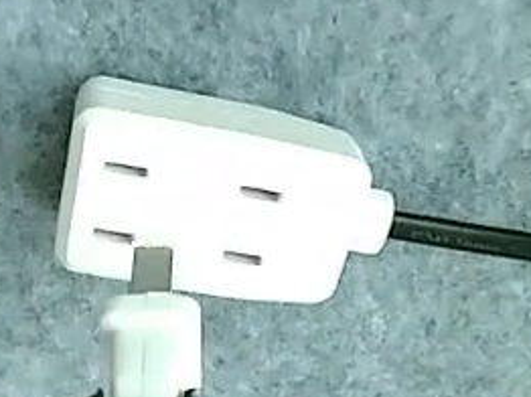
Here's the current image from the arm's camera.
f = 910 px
A ruler laid along the white outlet block would read about 5.7 centimetres.
The white outlet block sits 14.9 centimetres from the camera.
From the image, the width of the white outlet block is estimated at 3.2 centimetres.
The 3D distance between the white outlet block at x=205, y=215 and the white two-prong plug at x=146, y=371 comes to 3.2 centimetres.
